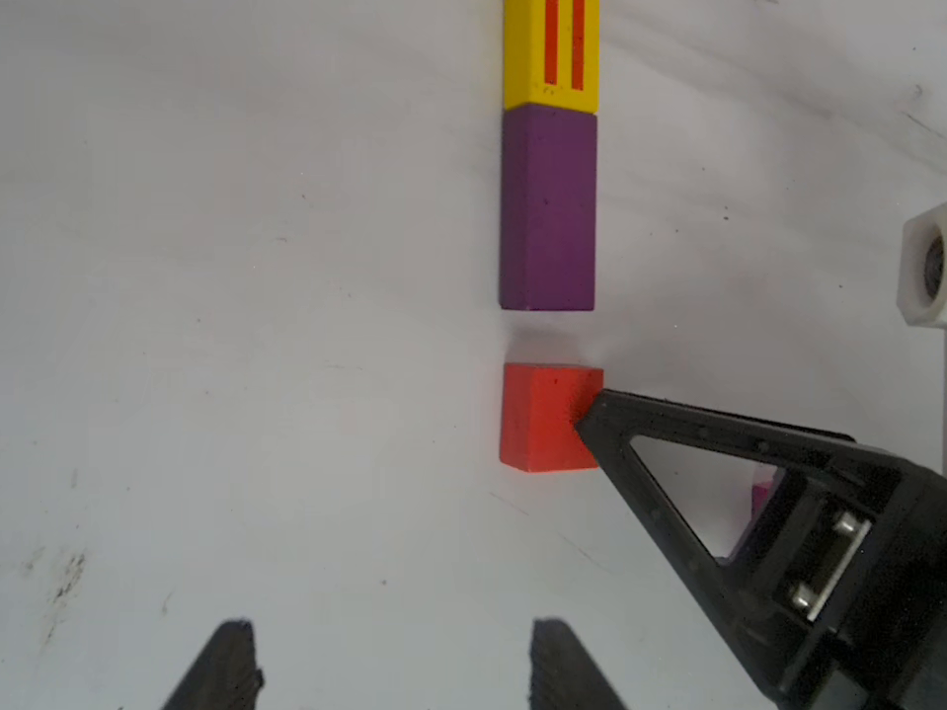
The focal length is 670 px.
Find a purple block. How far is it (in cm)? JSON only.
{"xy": [545, 278], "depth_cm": 20.4}
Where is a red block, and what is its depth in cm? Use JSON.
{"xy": [545, 393], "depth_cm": 20.3}
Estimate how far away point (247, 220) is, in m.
0.176
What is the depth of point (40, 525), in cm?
15.4
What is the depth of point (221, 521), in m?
0.173
